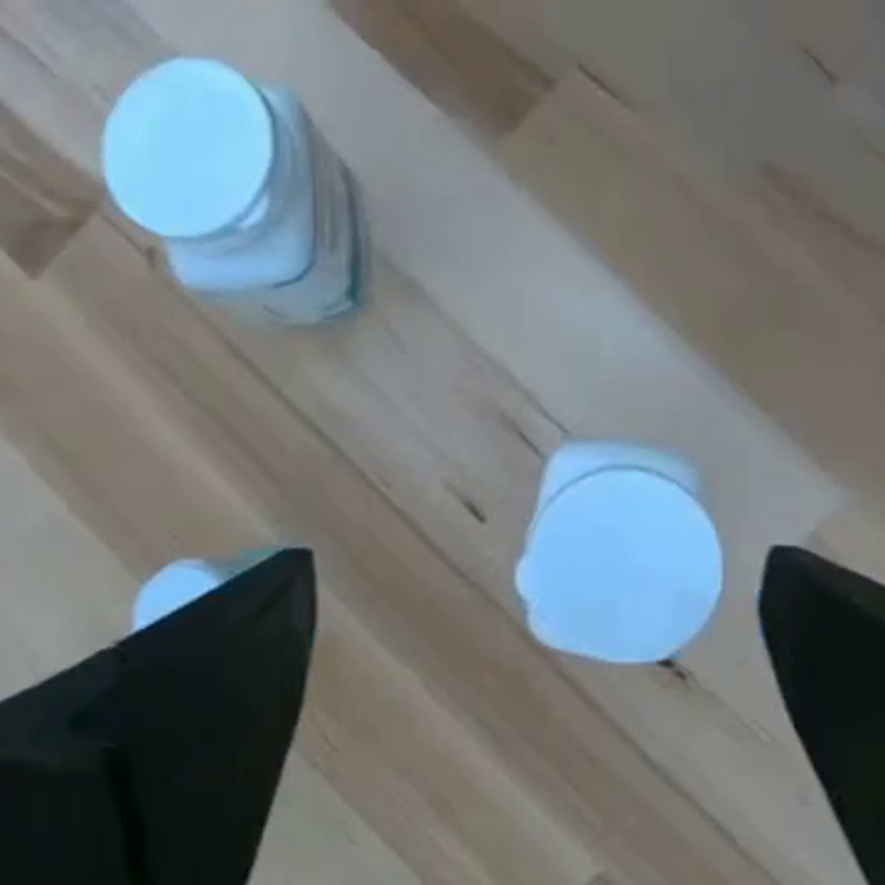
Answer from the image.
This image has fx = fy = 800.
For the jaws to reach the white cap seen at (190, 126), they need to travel 0.071 meters to the left, 0.061 meters up and 0.088 meters forward.
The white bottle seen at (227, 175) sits 0.116 meters from the gripper's fingertips.
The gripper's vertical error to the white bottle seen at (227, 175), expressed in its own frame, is 0.051 meters up.
